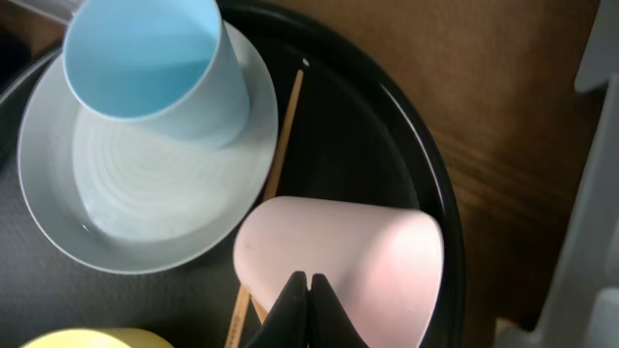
<question>Give the horizontal offset in the image from the fingertips to the light-blue cup. Use a full sentence.</question>
<answer>The lateral shift required before the jaws line up with the light-blue cup is 92 mm left.</answer>
<question>What move do the gripper fingers need, in their own frame, to reach the thin wooden chopstick at (235, 330)? Use a full sentence.</question>
<answer>The move that takes the tool tip to the thin wooden chopstick at (235, 330), in its own frame, is 46 mm left, 103 mm down and 68 mm forward.</answer>
<question>how far ahead along the gripper direction is the light-blue cup
Use a full sentence.</question>
<answer>Depth-wise, along the approach, the light-blue cup lies in front of the fingers by 121 mm.</answer>
<question>Lateral offset, tool tip to the large round black tray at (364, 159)? Use a full sentence.</question>
<answer>The TCP must translate sideways to align with the large round black tray, by 38 mm right.</answer>
